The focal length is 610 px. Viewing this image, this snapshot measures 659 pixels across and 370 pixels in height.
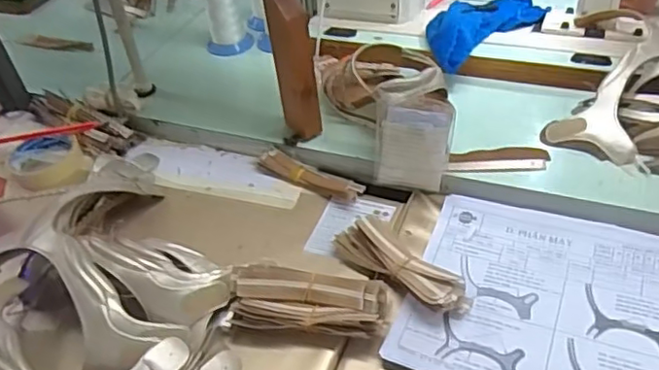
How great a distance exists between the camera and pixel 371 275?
608 millimetres

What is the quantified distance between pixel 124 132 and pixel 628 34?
66.3 cm

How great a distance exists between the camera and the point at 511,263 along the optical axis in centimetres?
59.3

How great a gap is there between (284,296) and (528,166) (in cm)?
29.8

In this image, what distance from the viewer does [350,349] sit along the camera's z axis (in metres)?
0.554

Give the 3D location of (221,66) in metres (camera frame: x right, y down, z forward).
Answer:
(-0.174, -0.192, 0.982)

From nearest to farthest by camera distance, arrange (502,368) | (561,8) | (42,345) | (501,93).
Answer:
1. (502,368)
2. (42,345)
3. (501,93)
4. (561,8)

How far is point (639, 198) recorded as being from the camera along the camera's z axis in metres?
0.604

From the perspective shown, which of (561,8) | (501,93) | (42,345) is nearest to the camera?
(42,345)

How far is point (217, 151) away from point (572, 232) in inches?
17.01

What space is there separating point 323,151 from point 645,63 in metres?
0.390

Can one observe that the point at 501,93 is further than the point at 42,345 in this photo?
Yes

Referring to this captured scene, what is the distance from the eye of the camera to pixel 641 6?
81.1cm

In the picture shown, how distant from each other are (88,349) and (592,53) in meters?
0.660

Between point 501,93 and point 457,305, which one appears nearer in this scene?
point 457,305

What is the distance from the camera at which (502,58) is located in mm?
764

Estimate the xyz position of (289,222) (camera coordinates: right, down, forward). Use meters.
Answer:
(-0.044, 0.042, 0.673)

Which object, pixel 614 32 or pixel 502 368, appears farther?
pixel 614 32

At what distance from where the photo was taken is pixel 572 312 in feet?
1.779

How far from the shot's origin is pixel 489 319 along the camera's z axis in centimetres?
55.1

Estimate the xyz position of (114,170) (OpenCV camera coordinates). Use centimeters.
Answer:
(-25.8, -1.8, 74.0)

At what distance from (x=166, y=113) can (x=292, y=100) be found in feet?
0.672

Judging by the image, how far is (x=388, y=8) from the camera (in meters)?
0.851
